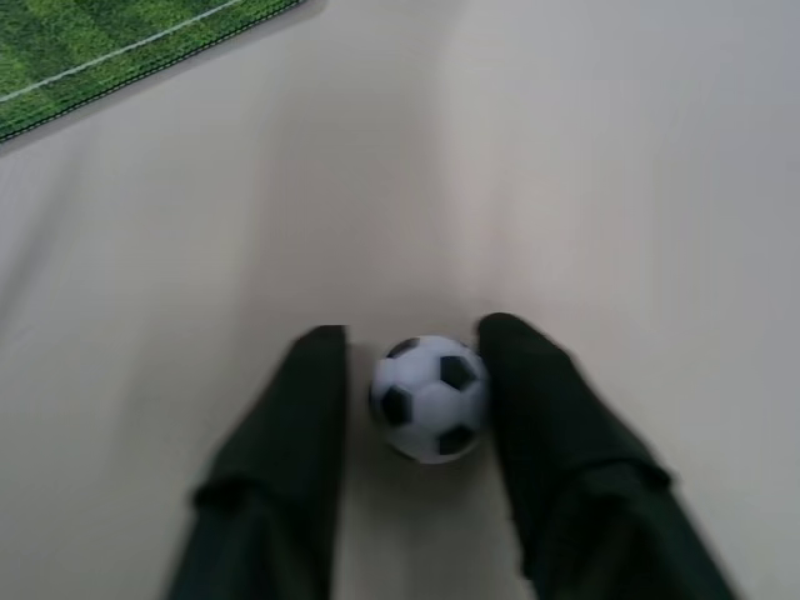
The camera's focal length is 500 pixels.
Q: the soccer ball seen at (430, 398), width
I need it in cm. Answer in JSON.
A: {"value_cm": 2.0}
